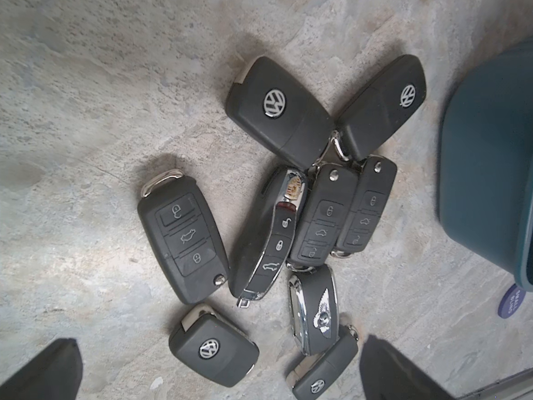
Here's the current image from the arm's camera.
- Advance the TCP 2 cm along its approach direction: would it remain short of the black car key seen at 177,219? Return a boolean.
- True
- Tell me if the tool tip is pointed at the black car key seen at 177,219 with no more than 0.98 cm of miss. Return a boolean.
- False
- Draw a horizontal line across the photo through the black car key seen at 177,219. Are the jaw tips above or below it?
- Below
